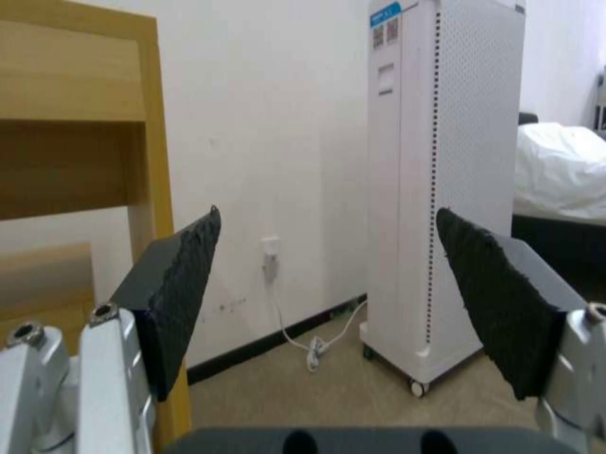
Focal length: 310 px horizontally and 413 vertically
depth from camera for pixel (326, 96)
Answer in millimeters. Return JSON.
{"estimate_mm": 1432}

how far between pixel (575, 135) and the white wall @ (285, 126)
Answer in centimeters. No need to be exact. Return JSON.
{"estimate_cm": 162}

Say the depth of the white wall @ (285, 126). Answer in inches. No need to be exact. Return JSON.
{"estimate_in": 52}

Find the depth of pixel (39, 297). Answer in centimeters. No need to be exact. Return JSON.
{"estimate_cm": 51}

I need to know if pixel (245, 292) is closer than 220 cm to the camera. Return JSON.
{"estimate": true}

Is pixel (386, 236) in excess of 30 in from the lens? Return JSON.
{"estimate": true}

